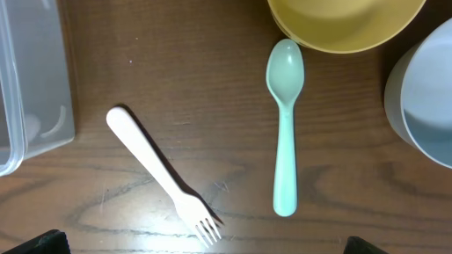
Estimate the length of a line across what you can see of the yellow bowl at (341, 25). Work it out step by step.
Actual size ≈ 9.1 cm
Opposite edges: (277, 24), (407, 24)
Size in pixels = 407 - 277 = 130 px
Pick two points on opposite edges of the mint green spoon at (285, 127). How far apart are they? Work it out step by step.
Actual size ≈ 16.0 cm
Opposite edges: (285, 39), (285, 215)
Size in pixels = 215 - 39 = 176 px
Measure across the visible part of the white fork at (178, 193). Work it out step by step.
Actual size ≈ 16.5 cm
Opposite edges: (109, 110), (217, 240)
Size in pixels = √((217 - 109)² + (240 - 110)²) = 169 px
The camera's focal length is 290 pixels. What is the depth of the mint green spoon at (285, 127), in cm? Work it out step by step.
Distance from the camera = focal length × actual size / size in pixels = 290 × 16.0 / 176 = 26.4 cm
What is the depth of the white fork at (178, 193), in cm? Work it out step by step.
Distance from the camera = focal length × actual size / size in pixels = 290 × 16.5 / 169 = 28.3 cm
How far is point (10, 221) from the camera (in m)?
0.296
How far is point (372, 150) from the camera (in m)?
0.264
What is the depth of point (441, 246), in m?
0.273
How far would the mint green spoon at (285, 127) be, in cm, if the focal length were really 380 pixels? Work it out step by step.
Distance from the camera = focal length × actual size / size in pixels = 380 × 16.0 / 176 = 34.5 cm
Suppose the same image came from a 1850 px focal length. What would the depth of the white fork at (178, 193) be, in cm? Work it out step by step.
Distance from the camera = focal length × actual size / size in pixels = 1850 × 16.5 / 169 = 180.6 cm
